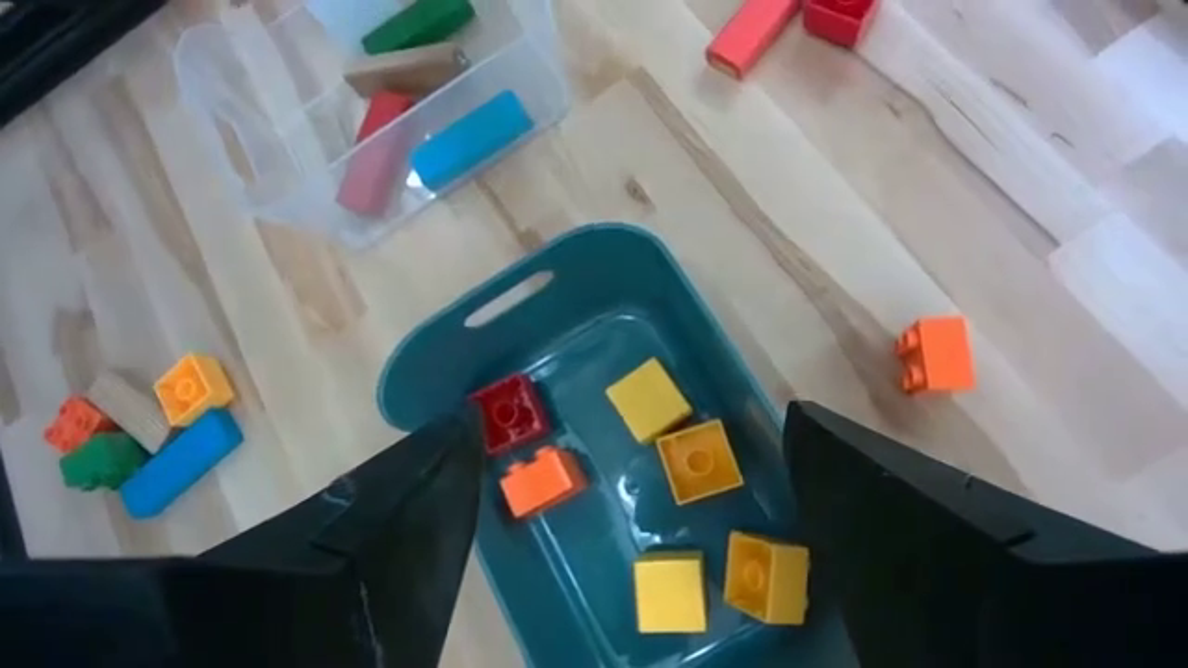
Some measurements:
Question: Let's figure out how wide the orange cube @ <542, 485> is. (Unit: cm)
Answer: That'd be about 2.4 cm.

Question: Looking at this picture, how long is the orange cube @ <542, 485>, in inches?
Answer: It's 1.6 in long.

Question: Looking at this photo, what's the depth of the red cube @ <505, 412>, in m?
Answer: 0.312 m, roughly.

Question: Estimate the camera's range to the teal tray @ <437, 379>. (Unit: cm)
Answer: Maybe 29.2 cm.

